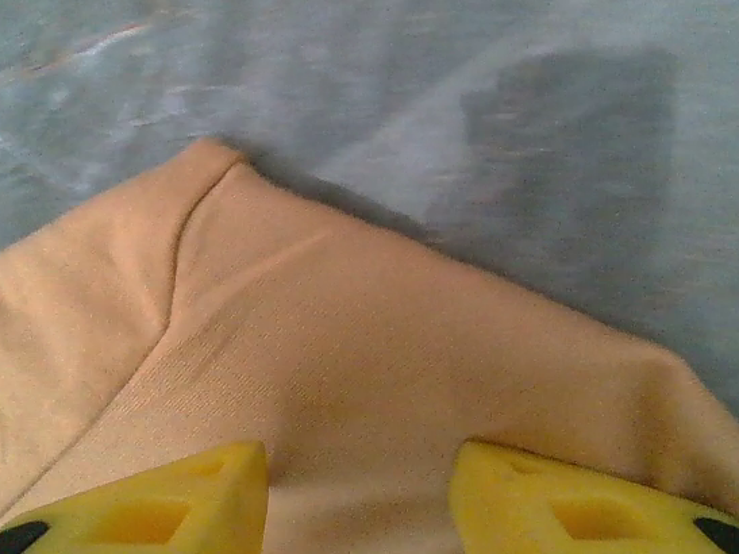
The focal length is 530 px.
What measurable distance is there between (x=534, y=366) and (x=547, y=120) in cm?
3.6

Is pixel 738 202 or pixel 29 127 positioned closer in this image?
pixel 738 202

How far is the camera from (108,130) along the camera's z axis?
0.317ft

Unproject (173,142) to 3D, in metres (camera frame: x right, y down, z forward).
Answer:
(-0.035, -0.024, 0.093)

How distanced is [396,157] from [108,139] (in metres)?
0.06

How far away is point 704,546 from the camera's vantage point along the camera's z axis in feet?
0.19

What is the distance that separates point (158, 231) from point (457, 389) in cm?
5.9

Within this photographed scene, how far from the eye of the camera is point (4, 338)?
0.371 feet

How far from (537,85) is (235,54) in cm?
4.8

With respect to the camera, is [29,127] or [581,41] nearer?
[581,41]

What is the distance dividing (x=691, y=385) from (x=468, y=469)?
3.5 cm

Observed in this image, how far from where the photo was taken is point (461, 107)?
77 millimetres

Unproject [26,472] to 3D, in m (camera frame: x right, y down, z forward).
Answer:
(-0.078, 0.045, 0.120)

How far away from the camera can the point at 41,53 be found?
0.10 meters

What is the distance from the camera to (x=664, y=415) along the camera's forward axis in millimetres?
74

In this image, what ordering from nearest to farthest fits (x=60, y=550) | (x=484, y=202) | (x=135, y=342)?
(x=60, y=550)
(x=484, y=202)
(x=135, y=342)

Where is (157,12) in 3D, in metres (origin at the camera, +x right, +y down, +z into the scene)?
(-0.036, -0.045, 0.088)

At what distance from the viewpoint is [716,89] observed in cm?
6.7

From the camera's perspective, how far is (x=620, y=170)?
0.238ft

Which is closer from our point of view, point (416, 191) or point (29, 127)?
point (416, 191)

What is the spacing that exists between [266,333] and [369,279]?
0.85 inches

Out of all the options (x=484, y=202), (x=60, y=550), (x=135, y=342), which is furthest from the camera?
(x=135, y=342)

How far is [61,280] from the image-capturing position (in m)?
0.10
